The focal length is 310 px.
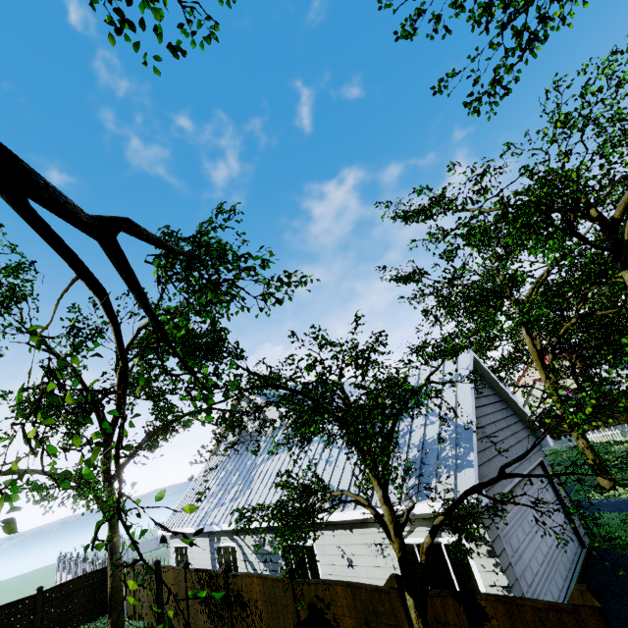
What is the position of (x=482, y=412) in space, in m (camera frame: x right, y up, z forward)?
(4.81, -2.82, 8.98)

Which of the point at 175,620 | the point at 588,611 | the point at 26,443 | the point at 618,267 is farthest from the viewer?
the point at 175,620

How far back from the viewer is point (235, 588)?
944 centimetres

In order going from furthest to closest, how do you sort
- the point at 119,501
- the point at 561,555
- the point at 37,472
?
1. the point at 37,472
2. the point at 561,555
3. the point at 119,501

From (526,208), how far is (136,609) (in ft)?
77.1

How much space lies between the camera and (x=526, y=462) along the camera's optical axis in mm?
9320

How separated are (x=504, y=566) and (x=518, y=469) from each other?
10.6 ft

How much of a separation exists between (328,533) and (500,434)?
19.3 feet

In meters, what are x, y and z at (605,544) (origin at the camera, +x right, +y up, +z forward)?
(9.38, -7.40, 10.09)

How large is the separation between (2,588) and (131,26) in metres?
68.6

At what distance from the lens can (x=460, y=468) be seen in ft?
22.7

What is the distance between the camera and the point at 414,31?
781 cm

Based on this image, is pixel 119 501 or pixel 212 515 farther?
pixel 212 515

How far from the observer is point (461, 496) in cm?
492

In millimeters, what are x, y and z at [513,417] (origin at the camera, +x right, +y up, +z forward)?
(6623, -3433, 10414)

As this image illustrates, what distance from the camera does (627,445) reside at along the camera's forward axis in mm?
21422

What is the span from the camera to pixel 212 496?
15828 mm

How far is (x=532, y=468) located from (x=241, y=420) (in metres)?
9.23

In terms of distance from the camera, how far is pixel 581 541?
9422 mm

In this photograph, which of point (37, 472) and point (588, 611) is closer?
point (588, 611)

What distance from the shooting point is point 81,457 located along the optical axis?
11.6ft

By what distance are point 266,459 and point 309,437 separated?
405 inches

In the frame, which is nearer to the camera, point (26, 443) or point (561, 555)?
point (26, 443)
